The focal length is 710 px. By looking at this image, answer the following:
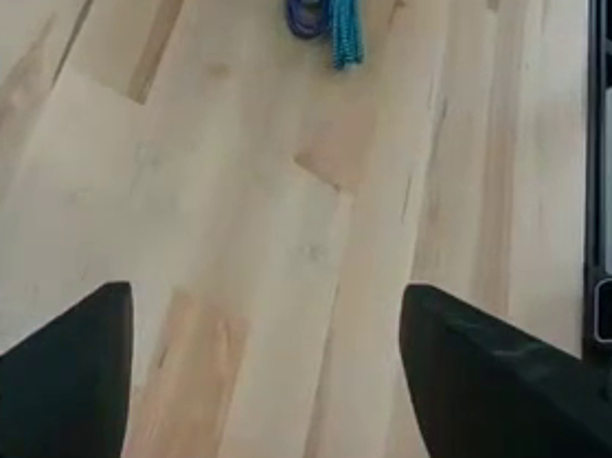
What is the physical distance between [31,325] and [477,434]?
24.0 centimetres

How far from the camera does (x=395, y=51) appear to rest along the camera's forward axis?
1.520 feet

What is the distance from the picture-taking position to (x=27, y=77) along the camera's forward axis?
0.31 metres

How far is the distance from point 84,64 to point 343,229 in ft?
0.53

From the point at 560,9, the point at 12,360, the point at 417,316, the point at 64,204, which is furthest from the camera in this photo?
the point at 560,9

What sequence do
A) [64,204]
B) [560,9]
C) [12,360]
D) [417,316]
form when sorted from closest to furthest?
[12,360] → [417,316] → [64,204] → [560,9]

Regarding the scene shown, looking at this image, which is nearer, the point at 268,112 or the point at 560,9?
the point at 268,112

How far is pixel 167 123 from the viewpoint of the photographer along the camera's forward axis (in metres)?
0.35

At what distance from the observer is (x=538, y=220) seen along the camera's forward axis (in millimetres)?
492

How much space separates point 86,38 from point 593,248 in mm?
361

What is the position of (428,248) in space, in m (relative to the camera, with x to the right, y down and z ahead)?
(0.069, 0.011, 0.428)

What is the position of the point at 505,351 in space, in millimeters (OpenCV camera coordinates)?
(22, 14, 85)

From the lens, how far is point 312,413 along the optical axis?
1.157ft

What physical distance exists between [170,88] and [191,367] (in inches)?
5.51

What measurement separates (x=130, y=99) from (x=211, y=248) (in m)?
0.08

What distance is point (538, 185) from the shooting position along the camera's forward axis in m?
0.50

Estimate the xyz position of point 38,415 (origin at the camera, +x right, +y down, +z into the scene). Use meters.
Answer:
(-0.025, 0.017, 0.064)

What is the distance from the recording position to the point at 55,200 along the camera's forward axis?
12.03 inches

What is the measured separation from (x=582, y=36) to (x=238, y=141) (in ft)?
1.17

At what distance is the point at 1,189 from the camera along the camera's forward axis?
0.29m

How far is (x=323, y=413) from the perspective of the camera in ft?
1.17

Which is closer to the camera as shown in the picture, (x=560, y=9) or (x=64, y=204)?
(x=64, y=204)

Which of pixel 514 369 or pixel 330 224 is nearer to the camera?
pixel 514 369
